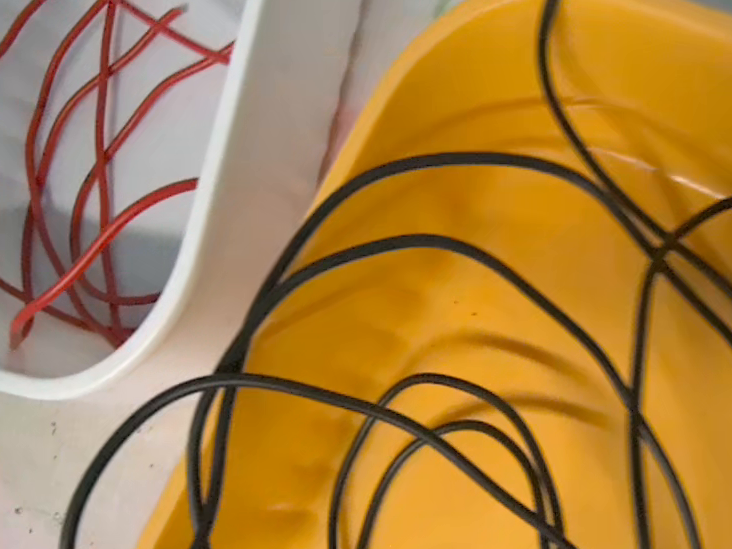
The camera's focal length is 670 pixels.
**Question:** Please tell me the depth of the point at (643, 331) as seen from the camera.
1) 5.0 in
2) 7.5 in
**Answer:** 2)

**Question:** Please tell me the depth of the point at (242, 503) as seen from the camera.
1) 12.3 in
2) 7.9 in
3) 5.1 in
4) 19.2 in
**Answer:** 2)

**Question:** Please tell me the depth of the point at (512, 354) as seen from the camera.
1) 8.3 in
2) 5.4 in
**Answer:** 1)

**Question:** Please tell me the depth of the point at (532, 4) as seen from the camera.
1) 4.3 in
2) 6.6 in
**Answer:** 2)

**Question:** Please tell me the depth of the point at (408, 469) as seen from the camera.
1) 8.6 in
2) 4.8 in
**Answer:** 1)

**Question:** Please tell me the depth of the point at (410, 464) as seen from the camera.
1) 8.6 in
2) 34.3 in
3) 17.2 in
**Answer:** 1)

**Question:** What is the distance between the camera and the point at (403, 485)?
1) 14.1 in
2) 8.6 in
3) 22.9 in
4) 37.4 in
**Answer:** 2)

**Question:** How much distance lies between the point at (512, 354) and the point at (532, 4), point to point?
1) 3.8 in
2) 1.9 in
**Answer:** 1)

